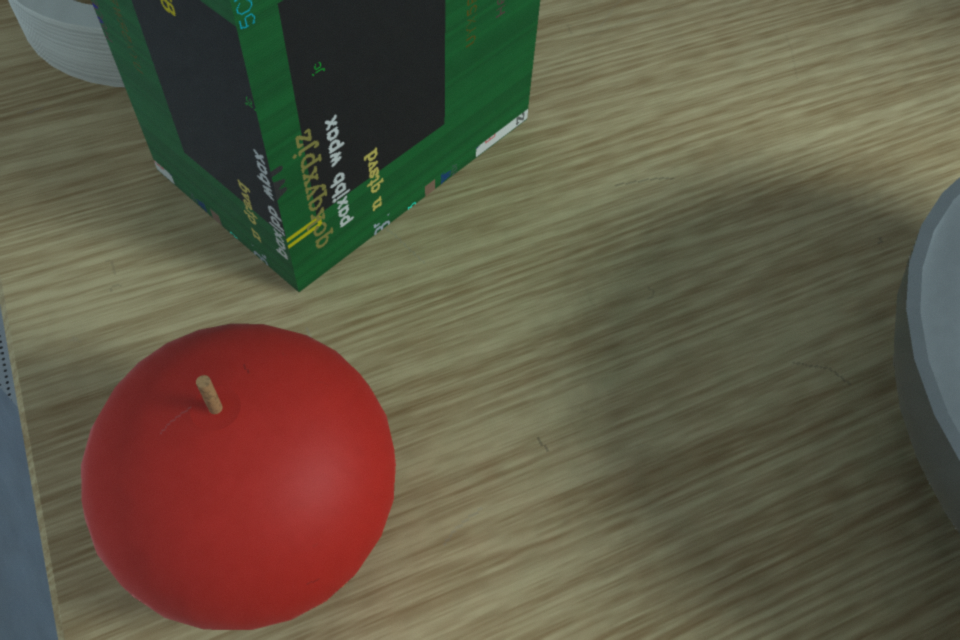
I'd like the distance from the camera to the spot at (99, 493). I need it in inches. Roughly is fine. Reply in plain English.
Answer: Seen from the camera, the spot at (99, 493) lies at a depth of 6 in.
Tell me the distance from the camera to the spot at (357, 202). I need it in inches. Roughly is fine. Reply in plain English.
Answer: The range from the camera to the spot at (357, 202) is 9 in.
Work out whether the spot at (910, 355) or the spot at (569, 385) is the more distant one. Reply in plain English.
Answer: Looking at the spot at (910, 355) and the spot at (569, 385), the one further back is the spot at (569, 385).
